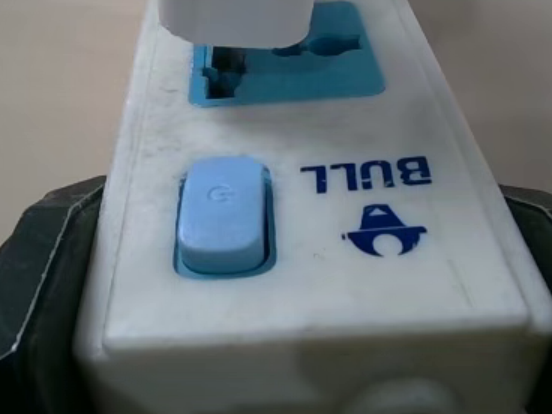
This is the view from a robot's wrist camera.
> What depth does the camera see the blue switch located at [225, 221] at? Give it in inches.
Around 2.7 in
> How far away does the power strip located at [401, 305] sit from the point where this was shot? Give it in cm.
Around 6.3 cm
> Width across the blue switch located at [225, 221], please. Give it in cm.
Around 1.1 cm
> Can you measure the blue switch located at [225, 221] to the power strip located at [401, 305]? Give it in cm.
Around 2.2 cm
